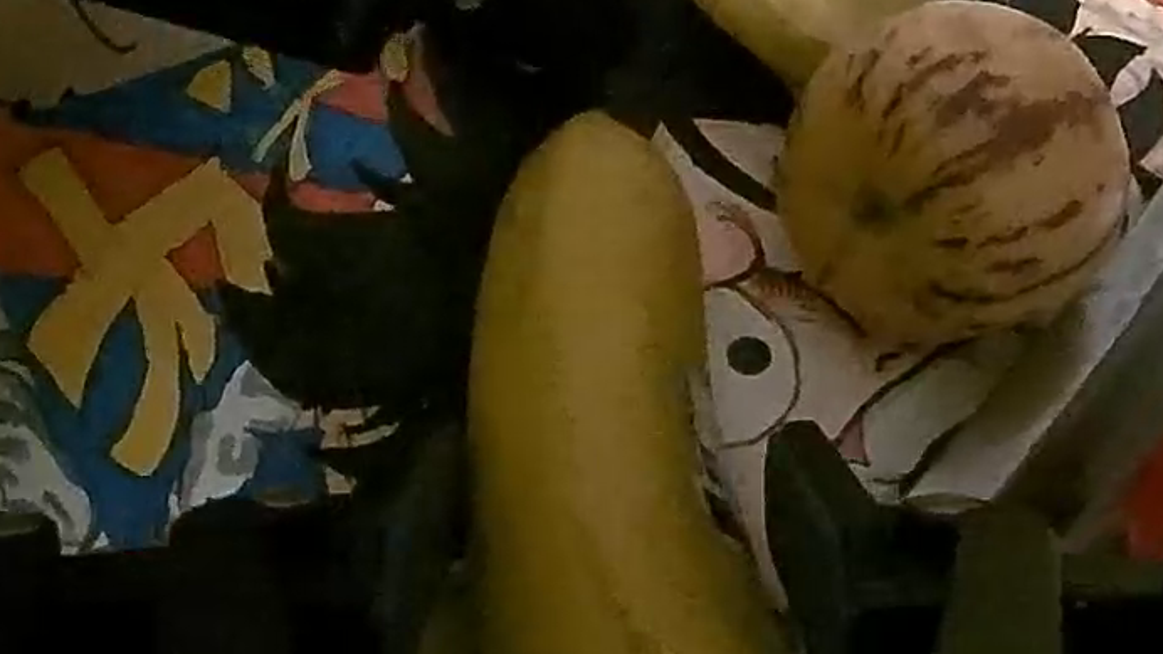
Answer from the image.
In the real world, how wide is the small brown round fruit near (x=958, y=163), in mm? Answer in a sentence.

The width across the small brown round fruit near (x=958, y=163) works out to 53 millimeters.

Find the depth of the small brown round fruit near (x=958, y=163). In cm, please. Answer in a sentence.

From the viewpoint of this photo, the small brown round fruit near (x=958, y=163) is 16.9 centimeters away.

